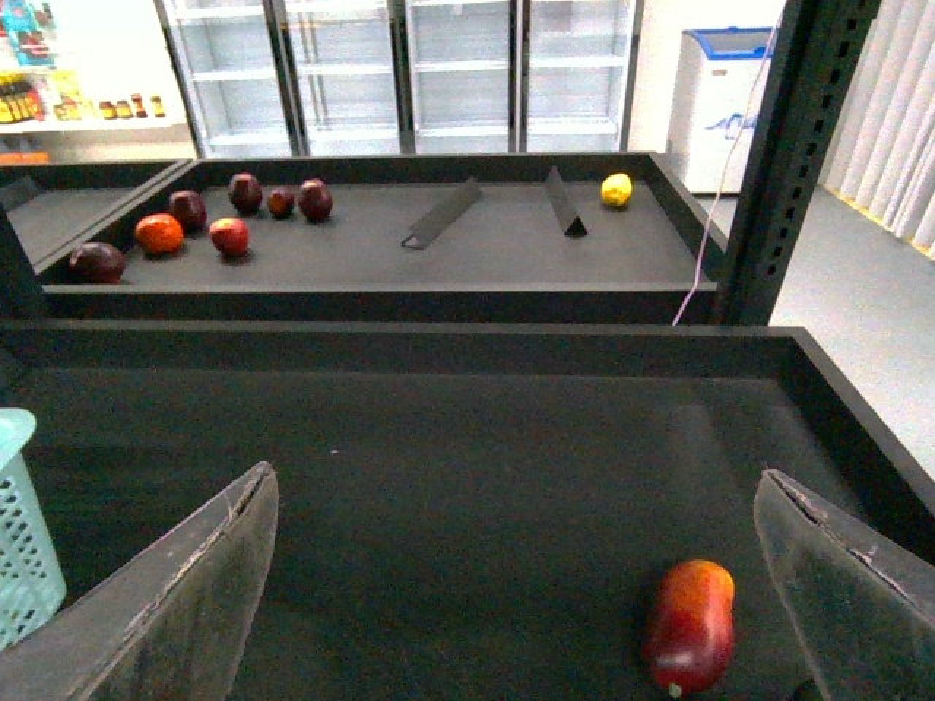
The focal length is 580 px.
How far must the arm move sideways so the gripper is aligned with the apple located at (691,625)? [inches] Roughly 6.5 in to the right.
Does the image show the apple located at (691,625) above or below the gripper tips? In the image, the apple located at (691,625) is below the gripper tips.
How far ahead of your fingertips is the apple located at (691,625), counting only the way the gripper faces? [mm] Approx. 208 mm.
